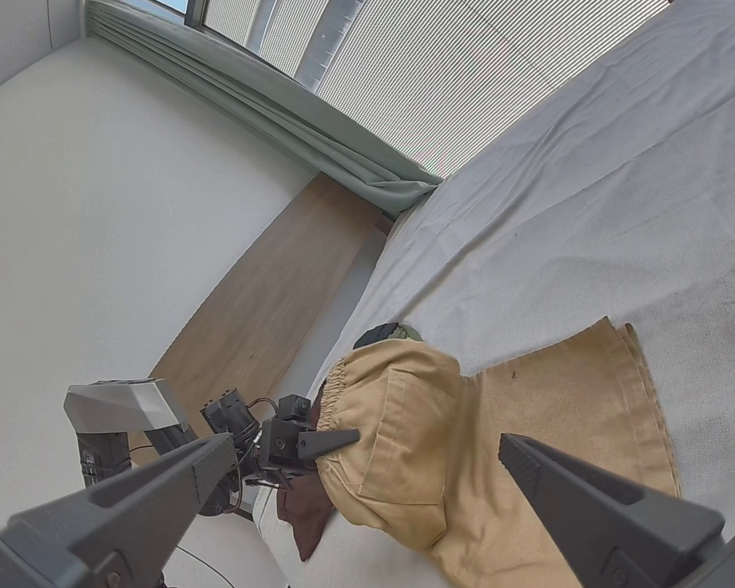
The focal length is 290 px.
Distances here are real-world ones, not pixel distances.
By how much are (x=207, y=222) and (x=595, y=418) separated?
1.301 meters

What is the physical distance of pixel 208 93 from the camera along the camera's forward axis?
3.834 ft

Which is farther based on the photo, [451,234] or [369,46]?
[369,46]

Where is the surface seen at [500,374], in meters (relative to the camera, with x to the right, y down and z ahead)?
(0.169, 0.102, 0.340)

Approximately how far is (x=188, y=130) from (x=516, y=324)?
5.238 ft

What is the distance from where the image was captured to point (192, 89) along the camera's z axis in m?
1.228

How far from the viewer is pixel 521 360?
1.086 feet

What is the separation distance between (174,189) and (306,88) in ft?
2.523

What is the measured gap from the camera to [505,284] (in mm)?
459

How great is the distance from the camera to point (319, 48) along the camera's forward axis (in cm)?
102.5

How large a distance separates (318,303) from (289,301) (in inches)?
4.73

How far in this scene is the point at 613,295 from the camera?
0.883 feet

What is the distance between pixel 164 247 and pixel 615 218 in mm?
1302

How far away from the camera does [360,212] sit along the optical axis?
56.90 inches

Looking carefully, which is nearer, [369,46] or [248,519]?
[248,519]

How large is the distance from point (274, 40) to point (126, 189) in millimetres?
955

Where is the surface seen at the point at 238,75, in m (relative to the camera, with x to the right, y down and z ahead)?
(-0.608, -1.032, 1.090)

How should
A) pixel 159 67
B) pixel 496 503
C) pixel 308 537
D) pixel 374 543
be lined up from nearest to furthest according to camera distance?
pixel 496 503 < pixel 374 543 < pixel 308 537 < pixel 159 67

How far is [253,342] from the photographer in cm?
98.7

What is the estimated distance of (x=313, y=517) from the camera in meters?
0.453

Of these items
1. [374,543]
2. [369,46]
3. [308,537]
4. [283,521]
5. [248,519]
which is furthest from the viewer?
[369,46]

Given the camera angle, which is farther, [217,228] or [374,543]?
[217,228]

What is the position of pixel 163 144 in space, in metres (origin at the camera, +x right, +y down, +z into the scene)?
(-0.958, -0.704, 1.083)
